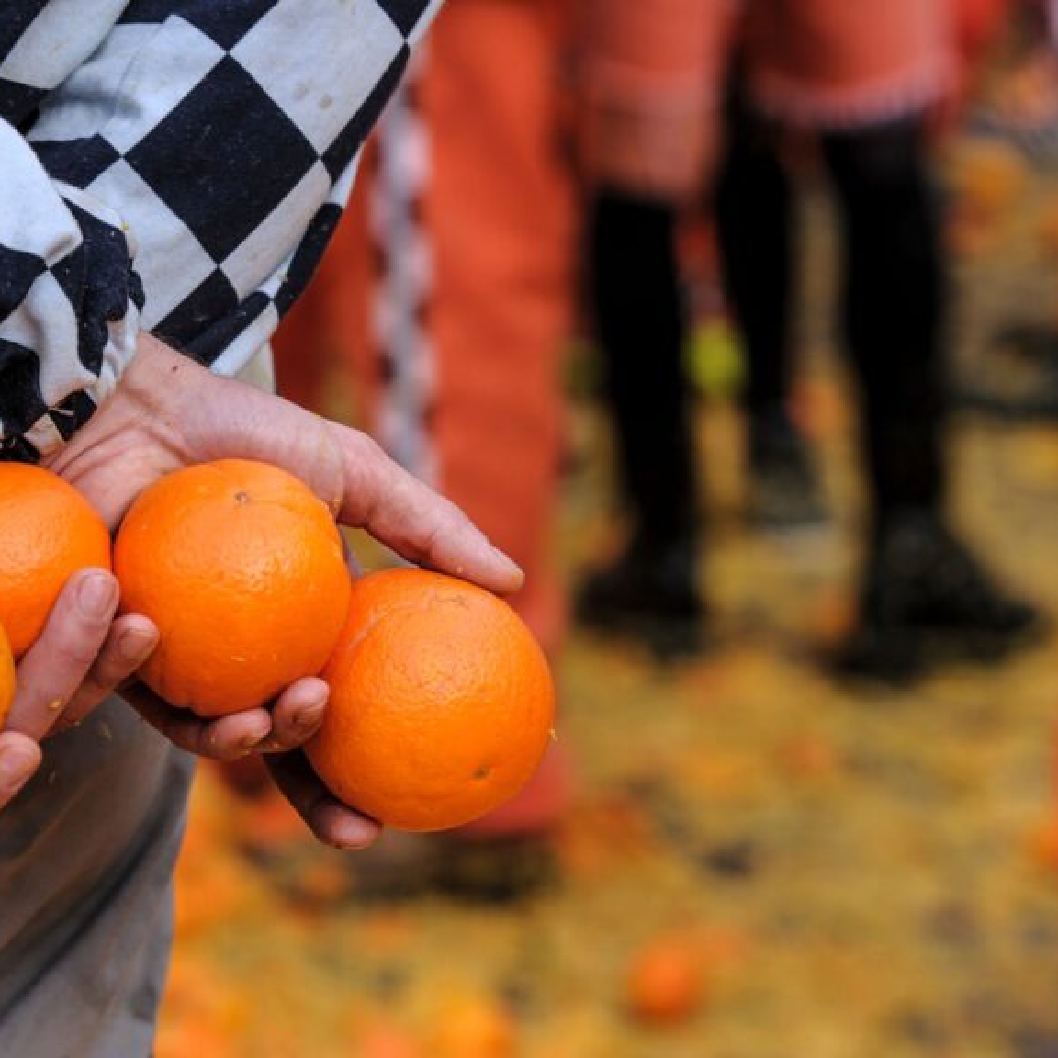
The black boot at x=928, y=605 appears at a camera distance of 2.39m.
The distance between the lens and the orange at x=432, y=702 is 0.99m.
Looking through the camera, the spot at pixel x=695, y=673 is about 2.42m away.
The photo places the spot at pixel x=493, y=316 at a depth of 1.91m.
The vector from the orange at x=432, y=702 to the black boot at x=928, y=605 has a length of 1.48m.
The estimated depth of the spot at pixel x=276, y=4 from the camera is 1.01m.
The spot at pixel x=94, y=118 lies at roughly 1.01m from the camera.
